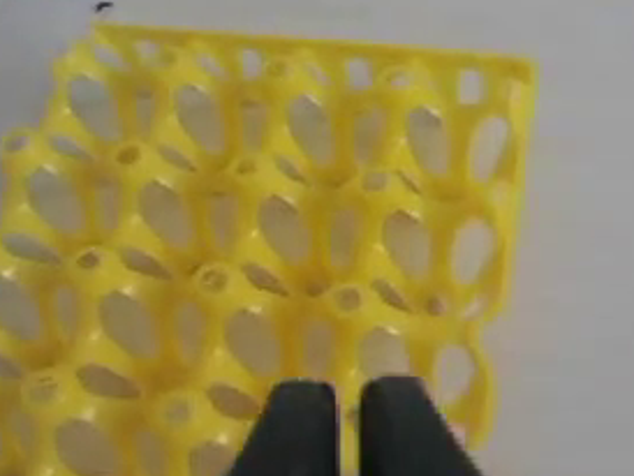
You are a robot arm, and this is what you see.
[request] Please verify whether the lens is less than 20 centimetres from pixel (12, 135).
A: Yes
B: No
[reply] B
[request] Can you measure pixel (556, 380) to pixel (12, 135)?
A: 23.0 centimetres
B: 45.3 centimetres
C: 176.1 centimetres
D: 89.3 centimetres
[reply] A
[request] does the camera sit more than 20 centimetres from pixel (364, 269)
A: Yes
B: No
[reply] A
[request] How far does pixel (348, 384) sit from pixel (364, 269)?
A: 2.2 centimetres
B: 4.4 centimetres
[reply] B
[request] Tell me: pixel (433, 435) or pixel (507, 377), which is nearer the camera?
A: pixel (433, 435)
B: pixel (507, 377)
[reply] A
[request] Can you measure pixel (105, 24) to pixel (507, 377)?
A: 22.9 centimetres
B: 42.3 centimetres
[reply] A
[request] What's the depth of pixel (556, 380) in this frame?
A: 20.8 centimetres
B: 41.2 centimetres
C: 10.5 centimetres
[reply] B
